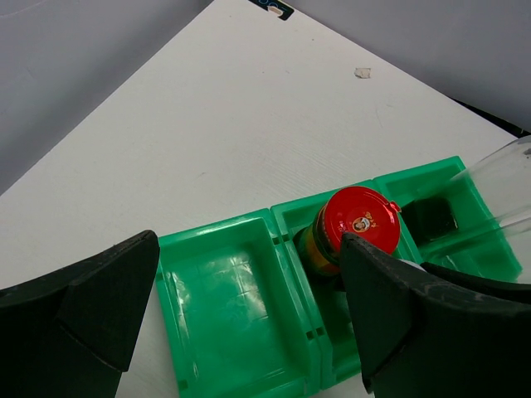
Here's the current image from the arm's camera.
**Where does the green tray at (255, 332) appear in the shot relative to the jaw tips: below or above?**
below

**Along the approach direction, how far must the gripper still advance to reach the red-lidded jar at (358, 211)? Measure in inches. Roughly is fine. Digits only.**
3

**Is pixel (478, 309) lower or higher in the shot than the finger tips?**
lower

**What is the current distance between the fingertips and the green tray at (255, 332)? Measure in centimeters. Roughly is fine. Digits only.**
23

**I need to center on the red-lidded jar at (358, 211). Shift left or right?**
right

